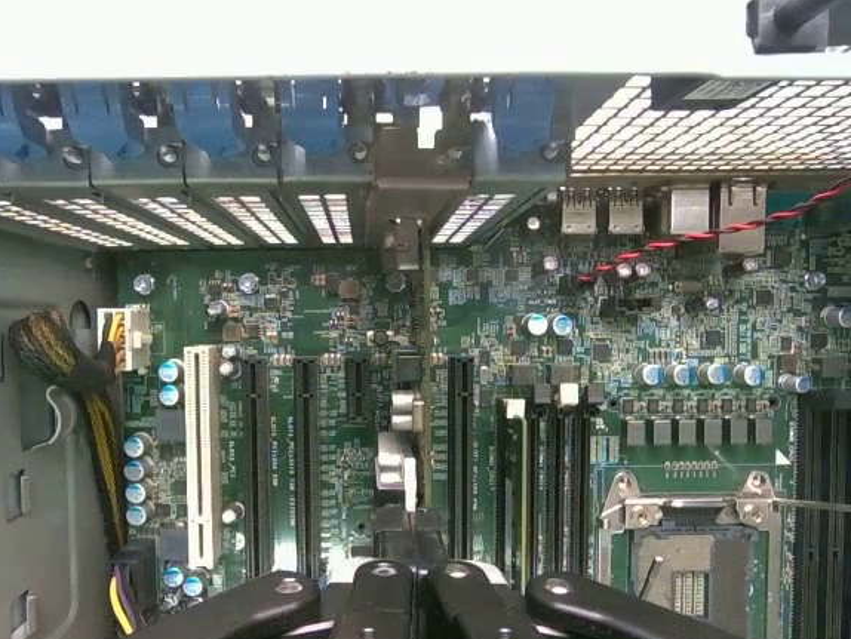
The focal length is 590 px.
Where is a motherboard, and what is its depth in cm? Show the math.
Pixel: (608, 429)
Edges: (125, 429), (805, 429)
Size in pixels = 805 − 125 = 680 px
Physical size ≈ 27.7 cm
Depth = focal length × physical size / size in pixels = 590 × 27.7 / 680 = 24.0 cm
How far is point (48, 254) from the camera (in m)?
0.194
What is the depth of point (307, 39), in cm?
8.2
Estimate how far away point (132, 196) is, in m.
0.135
